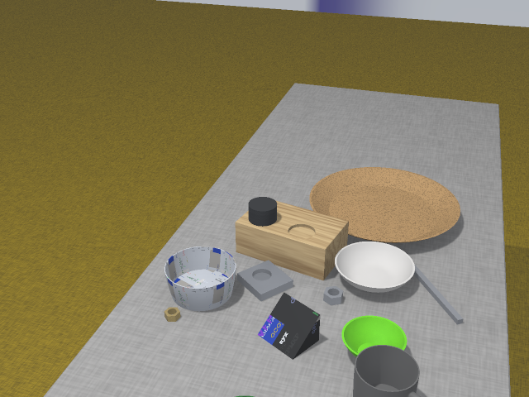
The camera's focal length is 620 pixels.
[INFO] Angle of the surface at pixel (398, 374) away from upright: 3°
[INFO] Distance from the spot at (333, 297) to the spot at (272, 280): 9.5 cm
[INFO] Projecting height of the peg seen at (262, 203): 2.7 cm
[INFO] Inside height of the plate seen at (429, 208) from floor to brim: 2.2 cm
